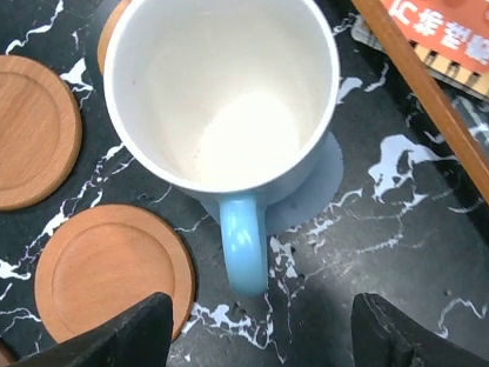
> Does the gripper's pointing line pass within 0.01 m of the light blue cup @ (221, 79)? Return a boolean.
false
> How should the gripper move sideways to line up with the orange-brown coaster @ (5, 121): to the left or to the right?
left
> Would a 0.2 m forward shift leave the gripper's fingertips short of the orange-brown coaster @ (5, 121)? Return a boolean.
false
